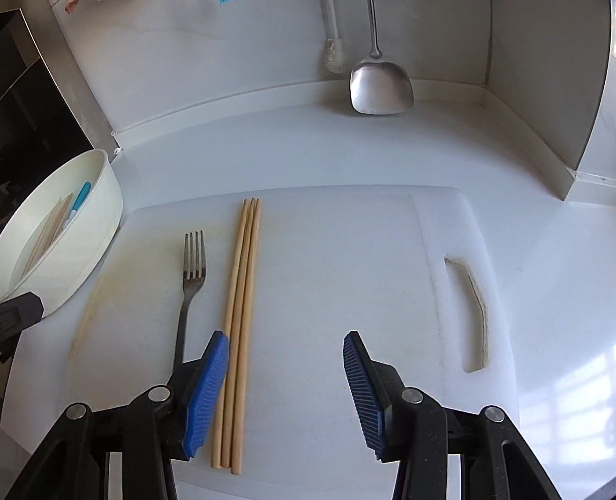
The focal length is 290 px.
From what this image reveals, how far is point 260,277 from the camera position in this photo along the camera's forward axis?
23.2 centimetres

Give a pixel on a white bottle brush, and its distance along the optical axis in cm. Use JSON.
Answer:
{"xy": [333, 48], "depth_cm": 38.0}

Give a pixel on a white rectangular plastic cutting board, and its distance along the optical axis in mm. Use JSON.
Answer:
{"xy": [330, 282], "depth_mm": 221}

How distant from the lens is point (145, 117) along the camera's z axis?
0.47 m

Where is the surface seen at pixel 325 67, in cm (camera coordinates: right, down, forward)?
(3.5, -31.2, 42.2)

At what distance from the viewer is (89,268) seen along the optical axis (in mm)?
272

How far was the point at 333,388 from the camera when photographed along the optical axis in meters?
0.17

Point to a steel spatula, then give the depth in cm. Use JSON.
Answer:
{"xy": [380, 80], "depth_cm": 35.9}

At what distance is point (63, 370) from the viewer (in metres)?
0.20

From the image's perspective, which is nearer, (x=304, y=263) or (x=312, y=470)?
(x=312, y=470)

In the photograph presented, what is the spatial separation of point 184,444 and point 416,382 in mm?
155

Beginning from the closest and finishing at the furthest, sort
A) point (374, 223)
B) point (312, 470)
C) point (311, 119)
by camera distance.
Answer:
point (312, 470) < point (374, 223) < point (311, 119)

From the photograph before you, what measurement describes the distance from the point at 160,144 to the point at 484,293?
54.5cm

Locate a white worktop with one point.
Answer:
[566,309]

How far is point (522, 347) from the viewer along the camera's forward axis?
170 millimetres

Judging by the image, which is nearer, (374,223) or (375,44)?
(374,223)

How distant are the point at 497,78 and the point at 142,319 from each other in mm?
628

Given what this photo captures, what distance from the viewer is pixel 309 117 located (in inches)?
16.63

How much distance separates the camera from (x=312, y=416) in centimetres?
16.1

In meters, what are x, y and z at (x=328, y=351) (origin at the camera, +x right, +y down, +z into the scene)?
(0.015, 0.068, 0.187)

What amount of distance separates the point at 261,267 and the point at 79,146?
501 mm
